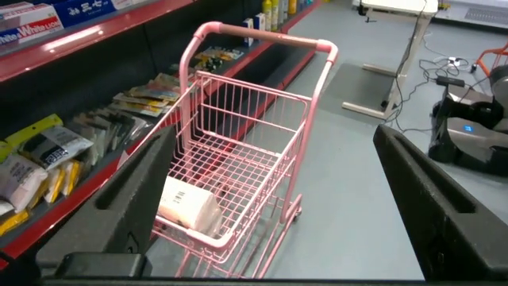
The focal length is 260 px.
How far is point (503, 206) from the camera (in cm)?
127.7
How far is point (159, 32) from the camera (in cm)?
117.9
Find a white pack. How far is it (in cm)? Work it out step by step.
Position in the image: (189, 208)
Endpoints: (184, 226), (199, 187)
Size in the image = sqrt((199 - 184)^2 + (226 - 187)^2) = 42 px
True size: about 7.5 cm
Distance = focal length * true size / size in the image = 260 * 7.5 / 42 = 46.4 cm
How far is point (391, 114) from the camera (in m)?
1.79
